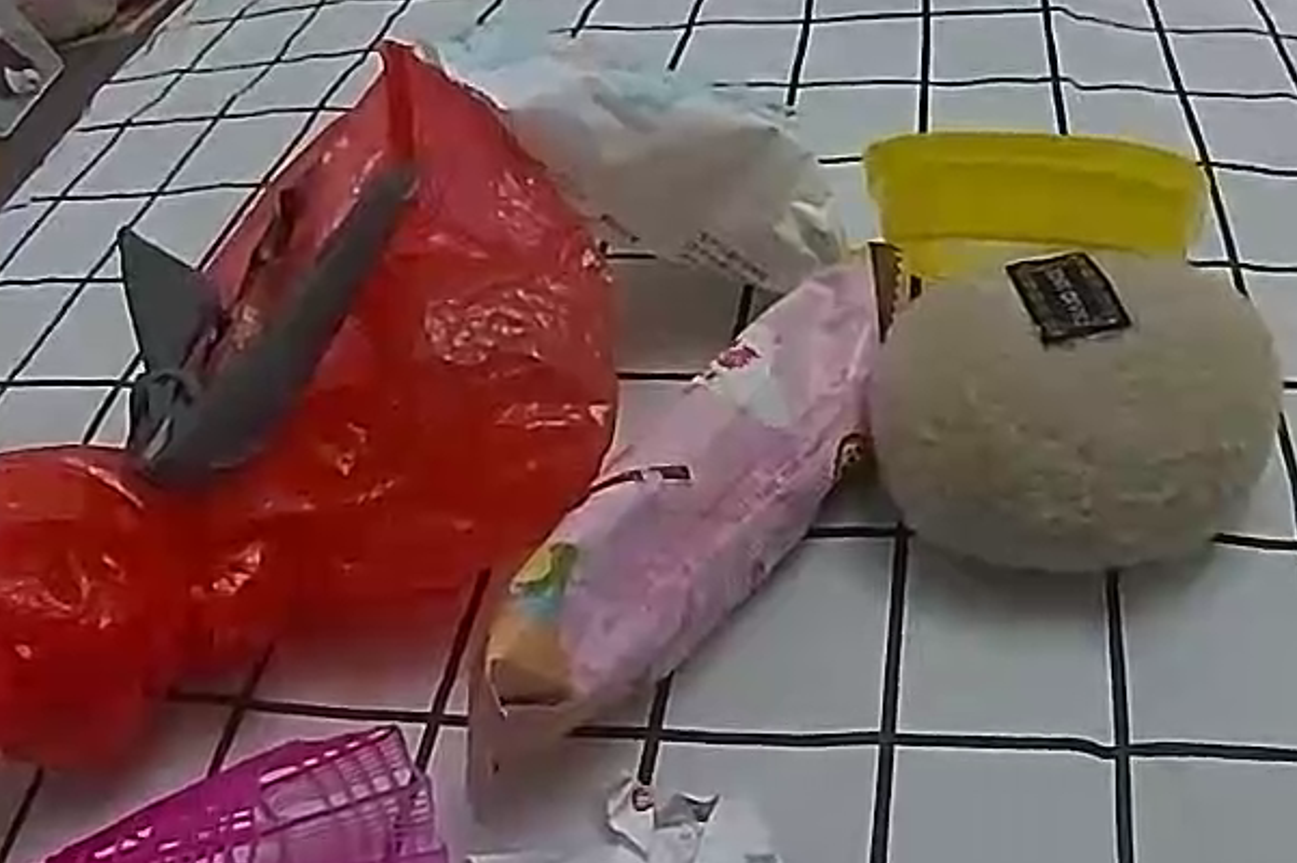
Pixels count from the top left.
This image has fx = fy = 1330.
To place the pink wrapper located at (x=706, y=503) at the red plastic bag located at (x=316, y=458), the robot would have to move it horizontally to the left in the image.
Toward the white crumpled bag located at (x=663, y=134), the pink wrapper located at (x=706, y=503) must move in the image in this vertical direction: up.
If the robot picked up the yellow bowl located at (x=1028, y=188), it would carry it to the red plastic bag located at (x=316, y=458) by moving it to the left in the frame.
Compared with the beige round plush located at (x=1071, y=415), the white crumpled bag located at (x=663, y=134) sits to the left in the photo.
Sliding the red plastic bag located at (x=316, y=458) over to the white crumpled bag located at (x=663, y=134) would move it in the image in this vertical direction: up.
